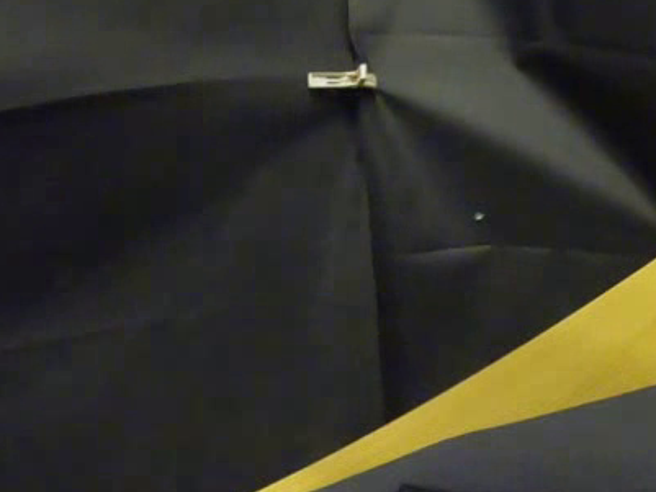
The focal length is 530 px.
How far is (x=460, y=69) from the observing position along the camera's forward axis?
0.70m

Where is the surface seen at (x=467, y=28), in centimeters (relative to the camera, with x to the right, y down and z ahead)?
(18.9, -36.6, 68.5)

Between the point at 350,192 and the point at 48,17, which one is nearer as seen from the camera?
the point at 48,17

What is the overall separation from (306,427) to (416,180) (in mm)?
454

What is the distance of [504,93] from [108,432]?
0.76m

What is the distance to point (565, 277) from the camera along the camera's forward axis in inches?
28.64

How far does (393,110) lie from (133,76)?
355 millimetres

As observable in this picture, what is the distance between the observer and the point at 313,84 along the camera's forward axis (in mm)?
663

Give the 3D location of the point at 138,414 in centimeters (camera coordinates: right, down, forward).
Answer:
(-25.7, 24.2, 62.7)

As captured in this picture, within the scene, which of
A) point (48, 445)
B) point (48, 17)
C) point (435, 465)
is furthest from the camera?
point (48, 445)

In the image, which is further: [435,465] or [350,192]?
[350,192]

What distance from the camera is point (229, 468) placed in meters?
0.71

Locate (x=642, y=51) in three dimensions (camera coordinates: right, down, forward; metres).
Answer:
(0.382, -0.300, 0.538)

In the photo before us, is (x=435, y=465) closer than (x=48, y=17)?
Yes

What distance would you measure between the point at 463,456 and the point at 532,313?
0.51 m

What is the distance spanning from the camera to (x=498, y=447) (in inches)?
12.12

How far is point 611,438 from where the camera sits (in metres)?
0.30

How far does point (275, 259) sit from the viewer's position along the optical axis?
0.69m

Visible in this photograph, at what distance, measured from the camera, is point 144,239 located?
596 millimetres

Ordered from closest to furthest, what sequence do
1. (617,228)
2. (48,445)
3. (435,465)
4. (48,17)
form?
1. (435,465)
2. (48,17)
3. (48,445)
4. (617,228)

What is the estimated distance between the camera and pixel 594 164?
674 mm

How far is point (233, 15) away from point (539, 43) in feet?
1.36

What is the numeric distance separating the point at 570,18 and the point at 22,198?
0.72 metres
